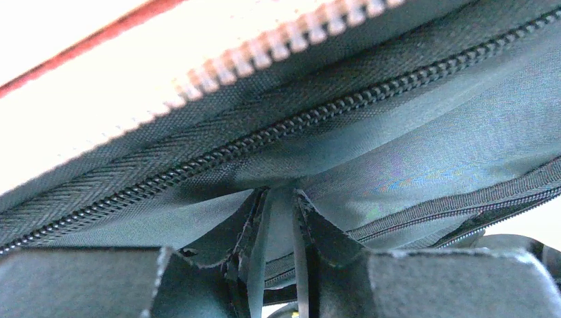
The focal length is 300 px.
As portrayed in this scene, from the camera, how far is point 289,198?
14.7cm

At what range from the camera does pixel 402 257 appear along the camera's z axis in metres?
0.030

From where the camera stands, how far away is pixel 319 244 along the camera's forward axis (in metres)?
0.077

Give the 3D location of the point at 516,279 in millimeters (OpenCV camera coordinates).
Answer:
(24, 12, 29)

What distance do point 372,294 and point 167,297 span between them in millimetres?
22

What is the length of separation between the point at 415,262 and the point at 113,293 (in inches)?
1.20

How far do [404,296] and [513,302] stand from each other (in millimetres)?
10

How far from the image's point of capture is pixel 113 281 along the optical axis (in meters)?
0.029

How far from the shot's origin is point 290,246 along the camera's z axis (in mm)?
173

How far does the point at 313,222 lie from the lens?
9.5cm

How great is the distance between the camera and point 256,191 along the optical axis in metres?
0.131

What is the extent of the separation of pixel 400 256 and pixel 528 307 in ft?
0.039

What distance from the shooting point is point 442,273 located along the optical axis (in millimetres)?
29

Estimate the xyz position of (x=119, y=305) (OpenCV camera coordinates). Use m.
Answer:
(-0.015, 0.014, 0.027)

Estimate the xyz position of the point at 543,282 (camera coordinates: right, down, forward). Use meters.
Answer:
(0.026, 0.012, 0.029)

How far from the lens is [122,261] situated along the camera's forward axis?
1.20 inches
